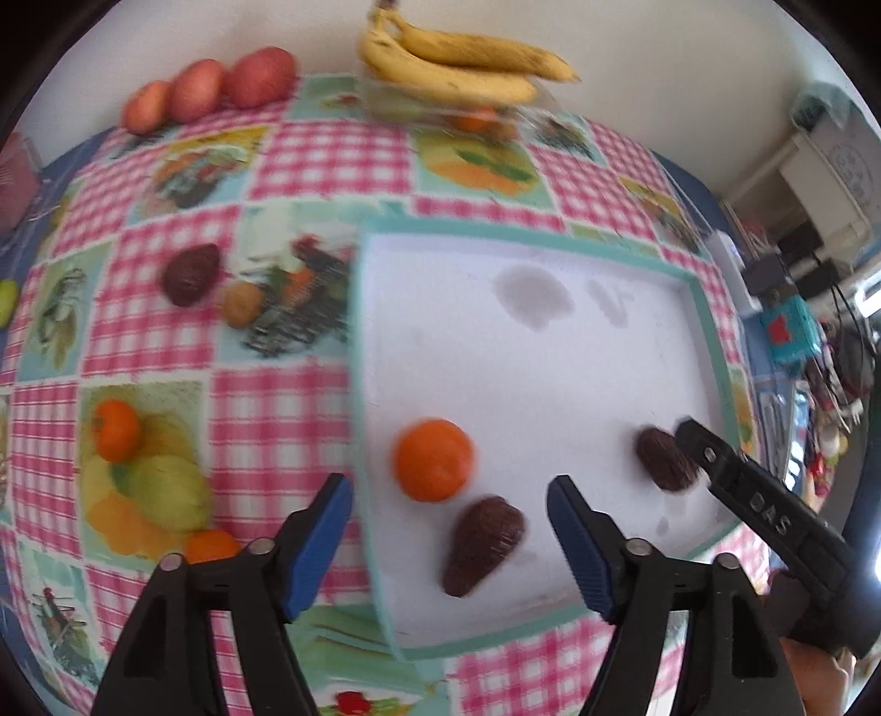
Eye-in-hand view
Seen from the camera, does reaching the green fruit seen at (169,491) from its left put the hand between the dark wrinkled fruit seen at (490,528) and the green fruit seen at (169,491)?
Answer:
No
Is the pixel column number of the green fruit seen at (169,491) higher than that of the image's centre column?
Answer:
No
